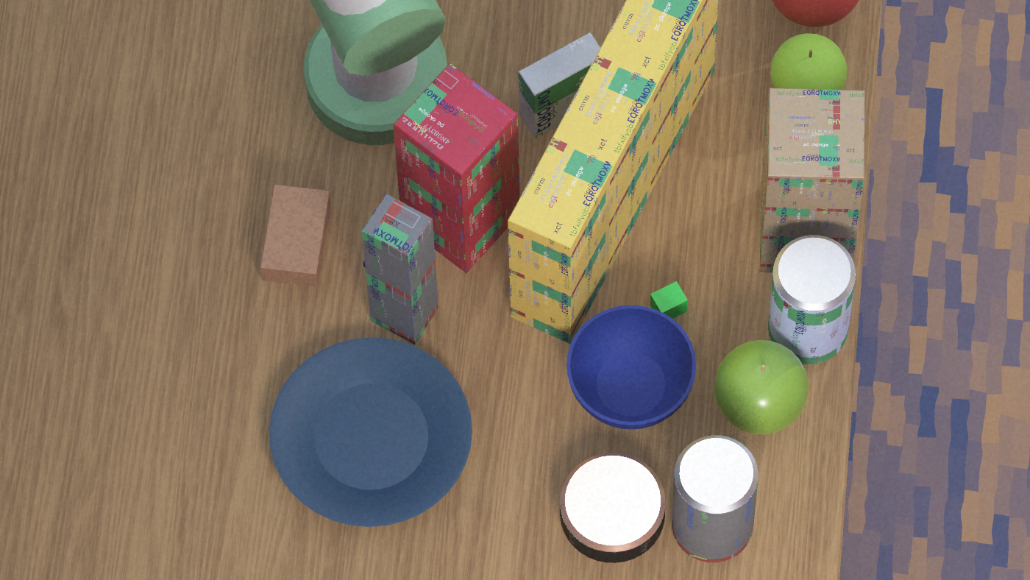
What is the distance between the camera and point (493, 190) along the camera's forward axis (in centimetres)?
394.5

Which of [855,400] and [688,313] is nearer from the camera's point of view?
[688,313]

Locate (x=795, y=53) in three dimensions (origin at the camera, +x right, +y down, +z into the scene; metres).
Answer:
(0.233, -0.196, 4.043)

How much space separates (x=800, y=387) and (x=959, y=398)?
0.83 m

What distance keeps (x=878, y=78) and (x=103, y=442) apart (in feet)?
3.87

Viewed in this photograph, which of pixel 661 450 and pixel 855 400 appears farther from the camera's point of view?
pixel 855 400

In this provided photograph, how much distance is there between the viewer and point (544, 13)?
13.527 ft

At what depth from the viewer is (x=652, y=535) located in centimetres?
390.7

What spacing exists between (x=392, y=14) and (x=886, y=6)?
1.11m

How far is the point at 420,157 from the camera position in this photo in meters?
3.88

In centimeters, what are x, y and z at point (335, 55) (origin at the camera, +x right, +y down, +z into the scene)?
(-14.8, -19.3, 401.4)

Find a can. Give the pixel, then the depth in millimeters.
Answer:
[811, 297], 3886 millimeters

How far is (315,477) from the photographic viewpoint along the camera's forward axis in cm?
395.2

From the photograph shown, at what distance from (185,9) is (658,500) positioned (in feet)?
1.99

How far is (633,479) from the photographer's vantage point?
392.1cm

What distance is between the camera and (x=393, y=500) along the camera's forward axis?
394.2 centimetres

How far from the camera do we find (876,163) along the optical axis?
4829 millimetres
